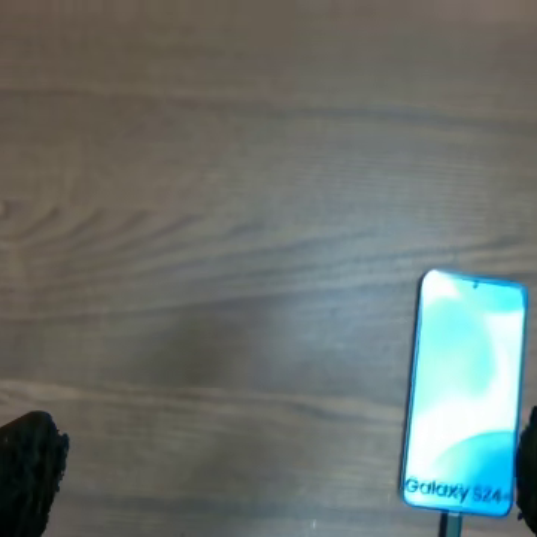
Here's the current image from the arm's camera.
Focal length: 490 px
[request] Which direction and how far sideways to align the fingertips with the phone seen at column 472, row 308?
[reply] 123 millimeters to the right
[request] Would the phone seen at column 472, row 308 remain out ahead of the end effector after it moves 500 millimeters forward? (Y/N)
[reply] N
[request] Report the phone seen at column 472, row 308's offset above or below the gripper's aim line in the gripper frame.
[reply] 101 millimeters down
